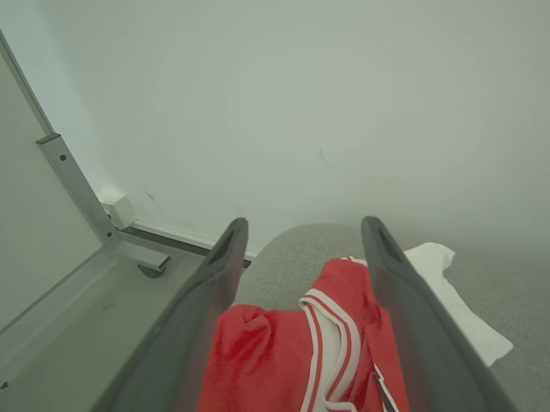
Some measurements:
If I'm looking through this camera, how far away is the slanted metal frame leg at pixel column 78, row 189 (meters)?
0.67
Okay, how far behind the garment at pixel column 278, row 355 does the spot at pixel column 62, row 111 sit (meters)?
0.42
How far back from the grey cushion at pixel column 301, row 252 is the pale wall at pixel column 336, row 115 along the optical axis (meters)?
0.06
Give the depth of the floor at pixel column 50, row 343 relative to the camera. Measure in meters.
0.66
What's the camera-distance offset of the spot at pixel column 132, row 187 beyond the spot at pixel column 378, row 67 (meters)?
0.39
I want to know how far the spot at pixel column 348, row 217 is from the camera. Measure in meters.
0.50
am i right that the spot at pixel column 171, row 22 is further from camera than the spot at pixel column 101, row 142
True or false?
False.
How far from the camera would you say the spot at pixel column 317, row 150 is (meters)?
0.45
